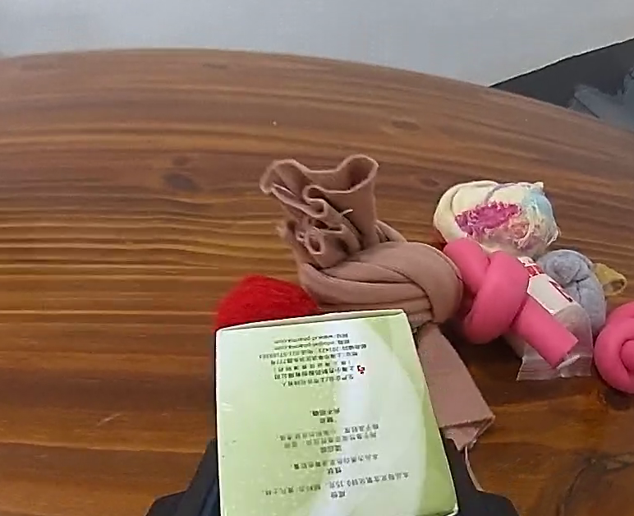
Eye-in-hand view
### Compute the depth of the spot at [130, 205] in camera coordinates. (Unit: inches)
11.2 inches.

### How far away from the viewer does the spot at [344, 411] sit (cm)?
9.4 centimetres.

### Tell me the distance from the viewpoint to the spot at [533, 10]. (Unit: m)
1.560 metres.

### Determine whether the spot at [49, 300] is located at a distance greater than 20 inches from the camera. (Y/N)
N.

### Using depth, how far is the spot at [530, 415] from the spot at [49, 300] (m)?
0.224 metres.

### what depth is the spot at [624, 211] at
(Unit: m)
0.396 metres.

